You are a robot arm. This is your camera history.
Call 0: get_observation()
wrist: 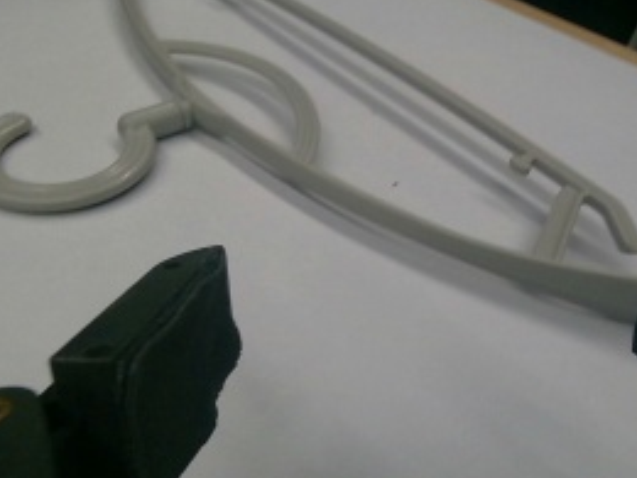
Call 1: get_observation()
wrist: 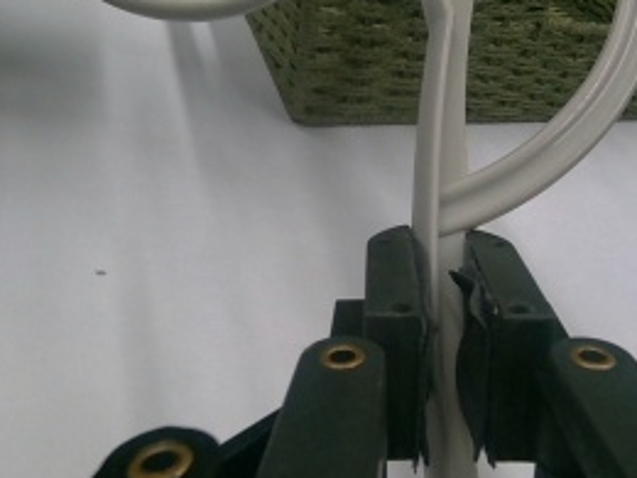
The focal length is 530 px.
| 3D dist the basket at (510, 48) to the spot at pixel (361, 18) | 4 in. |
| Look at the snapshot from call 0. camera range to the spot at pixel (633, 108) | 12 in. |
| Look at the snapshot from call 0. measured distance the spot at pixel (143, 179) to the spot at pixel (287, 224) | 2 in. |
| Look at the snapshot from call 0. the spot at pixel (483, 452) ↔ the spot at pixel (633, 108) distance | 10 in. |
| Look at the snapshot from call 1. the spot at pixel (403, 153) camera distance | 12 in. |
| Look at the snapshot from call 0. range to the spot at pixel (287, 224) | 8 in. |
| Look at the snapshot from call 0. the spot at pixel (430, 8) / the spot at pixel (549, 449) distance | 13 in. |
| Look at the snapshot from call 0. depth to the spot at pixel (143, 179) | 8 in. |
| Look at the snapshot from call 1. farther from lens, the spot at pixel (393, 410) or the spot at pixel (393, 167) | The spot at pixel (393, 167). |
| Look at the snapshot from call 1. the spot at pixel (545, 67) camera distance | 13 in. |
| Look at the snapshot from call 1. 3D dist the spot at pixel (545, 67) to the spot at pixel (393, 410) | 13 in. |
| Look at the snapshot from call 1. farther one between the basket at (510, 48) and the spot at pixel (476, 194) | The basket at (510, 48). |
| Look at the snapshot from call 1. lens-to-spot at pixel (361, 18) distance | 11 in. |
